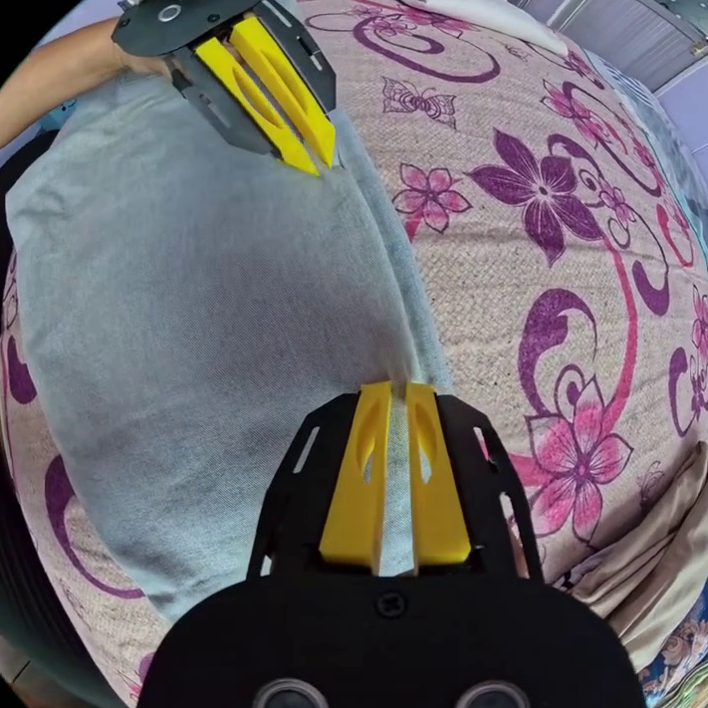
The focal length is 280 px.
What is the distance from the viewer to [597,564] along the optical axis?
15.5 cm

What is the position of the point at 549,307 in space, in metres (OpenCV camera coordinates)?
(0.160, -0.044, 0.198)

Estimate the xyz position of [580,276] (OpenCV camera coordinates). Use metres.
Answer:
(0.207, -0.081, 0.205)

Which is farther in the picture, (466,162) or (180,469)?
(466,162)

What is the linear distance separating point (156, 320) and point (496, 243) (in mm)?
257

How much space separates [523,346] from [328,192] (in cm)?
18.4

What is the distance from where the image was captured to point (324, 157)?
0.586 ft

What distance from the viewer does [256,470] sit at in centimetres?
16.3

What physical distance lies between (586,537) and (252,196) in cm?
41.1

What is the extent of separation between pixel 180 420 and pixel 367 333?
13.4cm

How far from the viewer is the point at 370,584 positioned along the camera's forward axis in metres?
0.043

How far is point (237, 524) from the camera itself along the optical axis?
0.159m

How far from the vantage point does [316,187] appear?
183 millimetres

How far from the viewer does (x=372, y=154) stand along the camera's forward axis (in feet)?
0.681

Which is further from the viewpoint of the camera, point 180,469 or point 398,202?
point 398,202

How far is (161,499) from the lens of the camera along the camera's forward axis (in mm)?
155

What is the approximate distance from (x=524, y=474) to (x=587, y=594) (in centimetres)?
13.5

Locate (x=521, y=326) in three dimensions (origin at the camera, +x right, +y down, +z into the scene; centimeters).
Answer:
(12.9, -2.5, 19.4)

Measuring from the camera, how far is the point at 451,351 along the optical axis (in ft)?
0.623

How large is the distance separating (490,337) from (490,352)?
1.1 centimetres
